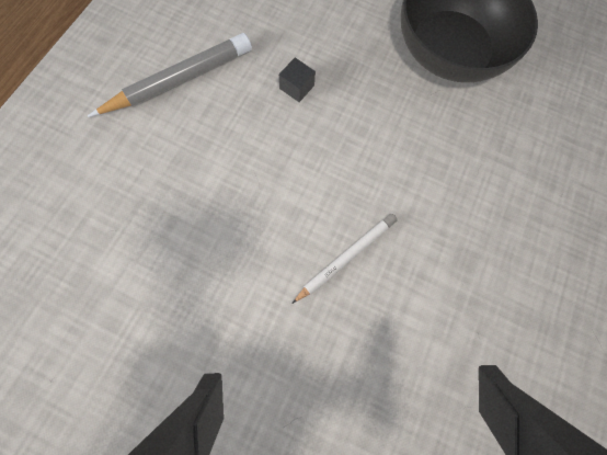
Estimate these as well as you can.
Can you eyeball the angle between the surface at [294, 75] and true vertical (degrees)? Roughly 90 deg
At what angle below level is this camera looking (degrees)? Roughly 77 deg
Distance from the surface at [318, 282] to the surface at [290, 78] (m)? Roughly 0.167 metres
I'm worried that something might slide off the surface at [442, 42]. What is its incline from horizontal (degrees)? Roughly 0 deg
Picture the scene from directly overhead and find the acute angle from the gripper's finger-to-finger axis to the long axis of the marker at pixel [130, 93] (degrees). Roughly 31 deg
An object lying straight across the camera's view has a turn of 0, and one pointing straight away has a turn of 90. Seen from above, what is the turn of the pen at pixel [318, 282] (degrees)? Roughly 39 deg
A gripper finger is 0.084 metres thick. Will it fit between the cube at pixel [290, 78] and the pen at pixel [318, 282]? Yes
